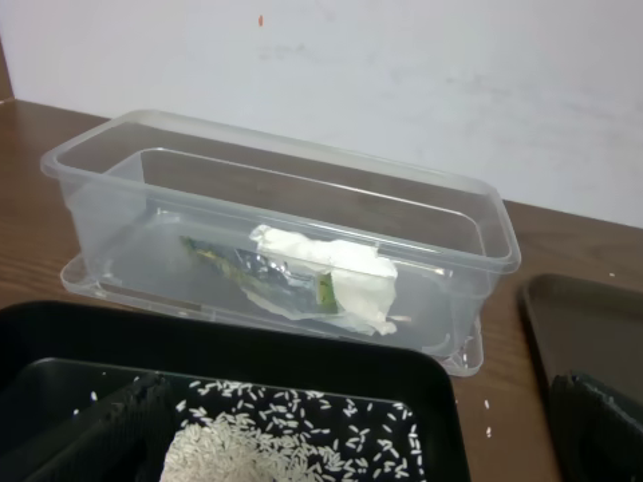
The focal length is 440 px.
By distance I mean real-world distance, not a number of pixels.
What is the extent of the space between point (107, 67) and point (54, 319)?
1.485ft

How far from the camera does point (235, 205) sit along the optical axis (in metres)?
0.273

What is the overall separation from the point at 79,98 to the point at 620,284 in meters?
0.738

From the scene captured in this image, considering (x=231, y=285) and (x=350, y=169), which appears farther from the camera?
(x=350, y=169)

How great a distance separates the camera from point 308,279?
0.989 ft

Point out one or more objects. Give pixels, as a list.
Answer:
- clear tub [492,241]

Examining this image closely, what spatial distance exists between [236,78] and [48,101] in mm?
286

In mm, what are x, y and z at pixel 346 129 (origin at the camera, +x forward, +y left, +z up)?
(586, -35, 151)

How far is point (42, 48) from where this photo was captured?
613mm

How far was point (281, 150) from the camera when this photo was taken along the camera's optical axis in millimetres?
390

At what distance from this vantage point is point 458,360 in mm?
324

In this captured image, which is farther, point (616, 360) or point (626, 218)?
point (626, 218)

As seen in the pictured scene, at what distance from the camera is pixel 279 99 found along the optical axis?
0.583 m

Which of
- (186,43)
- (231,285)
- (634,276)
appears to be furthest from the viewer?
(186,43)

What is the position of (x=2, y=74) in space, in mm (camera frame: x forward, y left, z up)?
(641, 440, 231)

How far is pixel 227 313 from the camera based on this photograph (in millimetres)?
333

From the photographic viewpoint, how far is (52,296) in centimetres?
33.8

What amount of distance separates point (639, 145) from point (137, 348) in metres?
0.610
